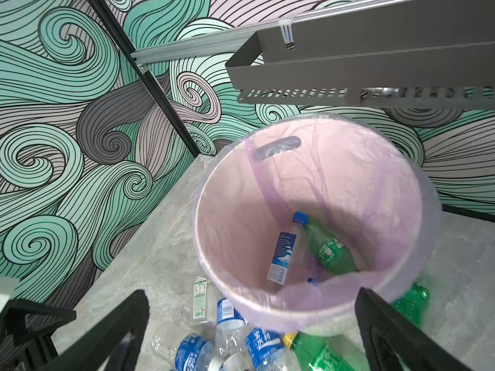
Q1. How far does the green bottle located at x=332, y=253 sit to either side of the jaws?
(A) 6.7 inches to the left (B) 6.7 inches to the right
A1. B

Q2. How far does the TCP still need to travel forward to reach the level of the green bottle located at x=332, y=253?
(A) 5.3 inches (B) 10.0 inches
A2. B

Q3. the 3d offset from hand to the yellow cap located at x=289, y=341 in hand frame
(A) 2.9 inches to the right, 12.9 inches up, 6.1 inches forward (B) 2.9 inches to the right, 12.9 inches down, 6.1 inches forward (C) 2.9 inches to the left, 12.9 inches down, 6.1 inches forward (D) 2.9 inches to the left, 12.9 inches up, 6.1 inches forward
A3. B

